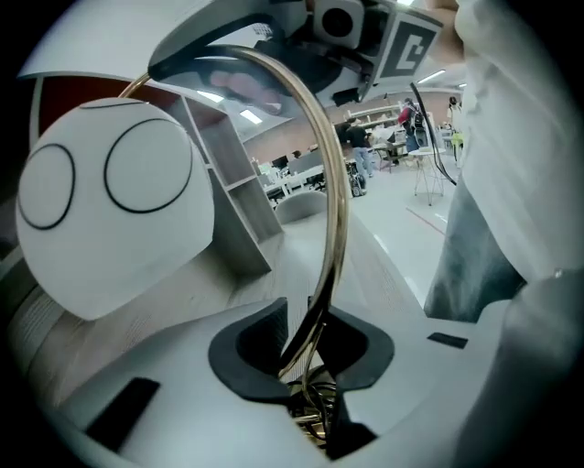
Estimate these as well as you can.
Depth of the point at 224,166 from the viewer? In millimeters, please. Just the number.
500
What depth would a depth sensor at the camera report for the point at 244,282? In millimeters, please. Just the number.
423
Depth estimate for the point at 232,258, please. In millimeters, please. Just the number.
405
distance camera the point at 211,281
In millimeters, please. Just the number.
344
